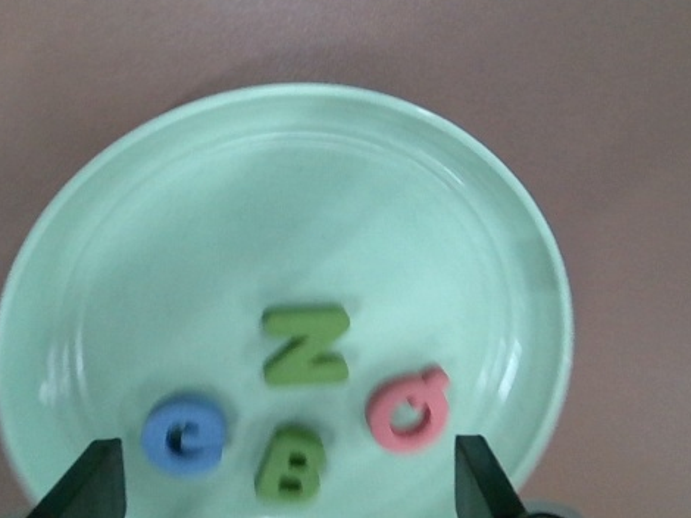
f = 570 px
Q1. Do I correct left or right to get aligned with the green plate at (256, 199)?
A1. Left.

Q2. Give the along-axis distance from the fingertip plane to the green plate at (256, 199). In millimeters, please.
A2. 44 millimeters.

